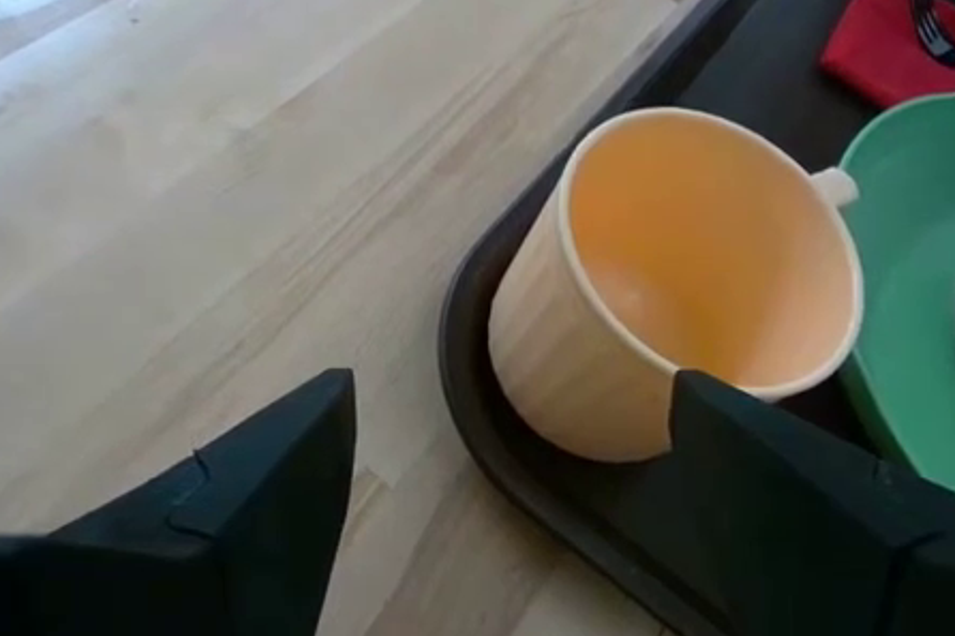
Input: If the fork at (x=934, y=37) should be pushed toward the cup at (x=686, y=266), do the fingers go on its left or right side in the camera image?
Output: Right.
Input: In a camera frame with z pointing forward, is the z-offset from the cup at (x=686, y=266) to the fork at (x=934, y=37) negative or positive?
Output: Positive.
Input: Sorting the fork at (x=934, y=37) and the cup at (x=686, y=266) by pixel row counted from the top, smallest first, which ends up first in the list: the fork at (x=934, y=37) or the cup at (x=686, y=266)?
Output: The fork.
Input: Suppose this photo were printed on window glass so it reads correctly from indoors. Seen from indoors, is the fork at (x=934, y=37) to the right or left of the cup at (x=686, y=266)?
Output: Right.
